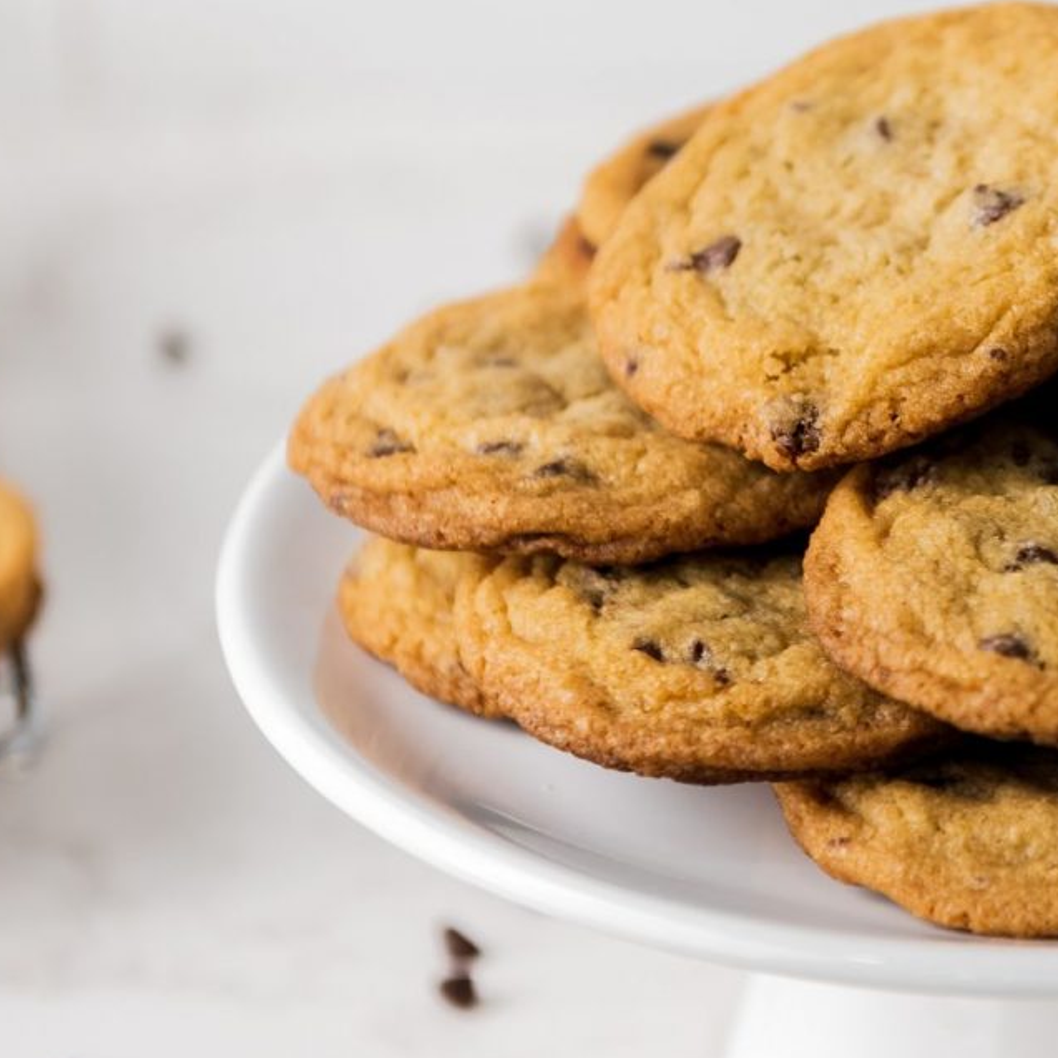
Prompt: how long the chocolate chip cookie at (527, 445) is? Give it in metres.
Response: 0.075

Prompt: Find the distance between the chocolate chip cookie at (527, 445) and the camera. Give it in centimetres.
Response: 55.3

